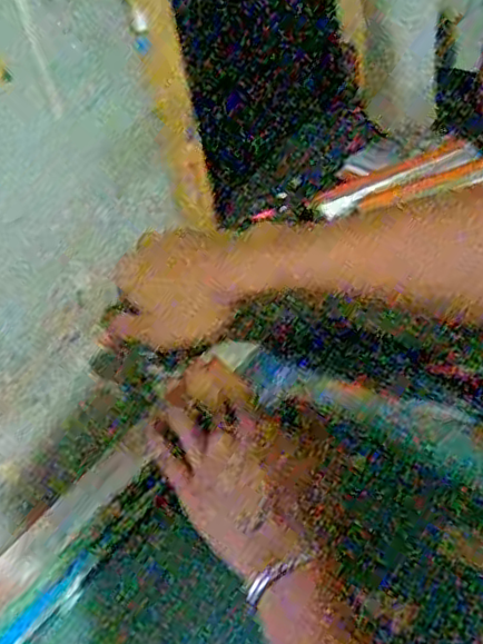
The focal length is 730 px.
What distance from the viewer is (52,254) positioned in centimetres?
55.2

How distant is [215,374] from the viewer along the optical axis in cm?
50.3

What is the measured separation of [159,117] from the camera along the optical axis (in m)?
0.58

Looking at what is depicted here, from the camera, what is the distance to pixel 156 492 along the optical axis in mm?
451

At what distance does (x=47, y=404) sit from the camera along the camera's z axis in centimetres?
60.2

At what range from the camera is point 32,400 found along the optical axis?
58.9cm

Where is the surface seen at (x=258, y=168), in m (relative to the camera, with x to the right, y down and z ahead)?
(0.017, -0.151, 0.700)

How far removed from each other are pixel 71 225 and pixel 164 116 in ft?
0.39

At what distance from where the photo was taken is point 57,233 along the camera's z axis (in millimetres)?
546

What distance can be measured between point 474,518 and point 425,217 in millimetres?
278

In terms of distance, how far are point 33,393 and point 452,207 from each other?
380 millimetres

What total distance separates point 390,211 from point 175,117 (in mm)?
203

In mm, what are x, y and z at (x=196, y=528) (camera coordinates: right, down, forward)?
(-26, 121, 441)

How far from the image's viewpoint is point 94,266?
0.58 meters

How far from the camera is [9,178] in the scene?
49.6cm

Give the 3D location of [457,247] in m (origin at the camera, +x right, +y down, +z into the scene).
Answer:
(0.191, -0.067, 0.637)
